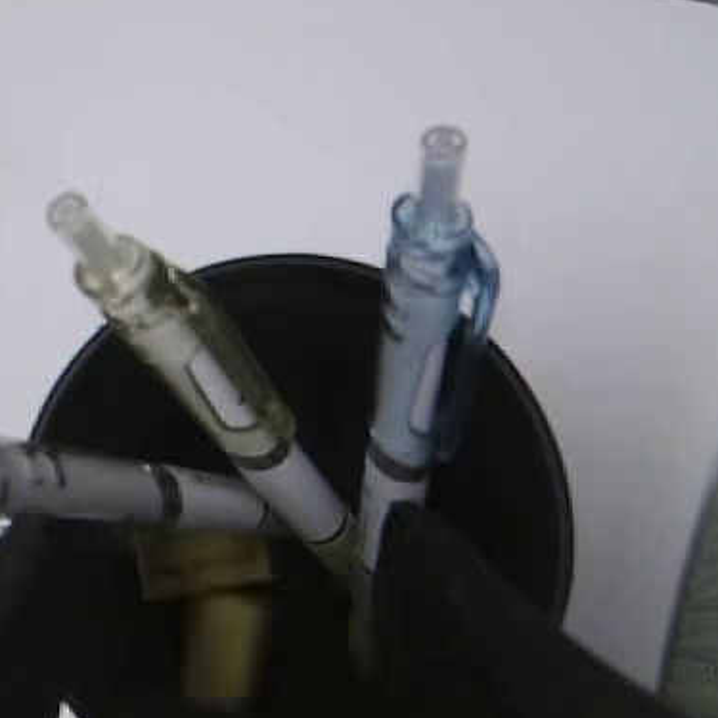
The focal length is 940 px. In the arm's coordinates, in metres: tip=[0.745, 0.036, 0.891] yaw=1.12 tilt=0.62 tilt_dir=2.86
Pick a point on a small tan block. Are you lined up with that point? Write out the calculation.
Small tan block: pixel (217, 604)
Where the gripper would land if it went straight down: (257, 576)
Offset right in the image ≈ -0.009 m
Offset up in the image ≈ -0.005 m
Image right, in the arm's axes = (cos(yaw), sin(yaw)) = (cos(1.12), sin(1.12)) = (0.436, 0.900)
Image up, in the arm's axes = (-sin(yaw), cos(yaw)) = (-0.900, 0.436)
Move = offset right × image right + offset up × image up = -0.009 × (0.436, 0.900) + (-0.005) × (-0.900, 0.436) = (0.001, -0.010) m
Goal = tip + move = (0.745, 0.036) + (0.001, -0.010) = (0.746, 0.026) m
Length of the move = √(0.001² + (-0.010)²) = 0.010 m
Lined up (within 0.02 m)? 0.010 < 0.02, so yes
